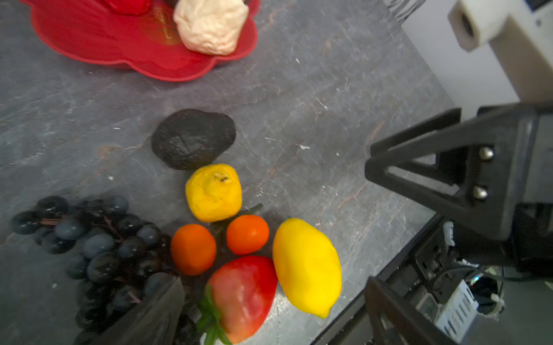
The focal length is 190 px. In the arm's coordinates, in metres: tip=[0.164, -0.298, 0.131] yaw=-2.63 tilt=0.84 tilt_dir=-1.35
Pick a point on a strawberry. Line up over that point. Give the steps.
Strawberry: pixel (242, 294)
Going straight down, the gripper lands at: (243, 269)
Error right in the image ~ -0.001 m
Error up in the image ~ -0.017 m
Image right, in the arm's axes = (cos(yaw), sin(yaw)) = (cos(-2.63), sin(-2.63)) = (-0.872, -0.490)
Image up, in the arm's axes = (-sin(yaw), cos(yaw)) = (0.490, -0.872)
Move = error right * image right + error up * image up = -0.001 * (-0.872, -0.490) + (-0.017) * (0.490, -0.872) = (-0.007, 0.015) m
New position = tip + move = (0.164, -0.298) + (-0.007, 0.015) = (0.157, -0.283) m
Distance to move = sqrt((-0.007)**2 + 0.015**2) = 0.017 m
Lined up before the move (within 0.02 m)? 0.017 < 0.02, so yes
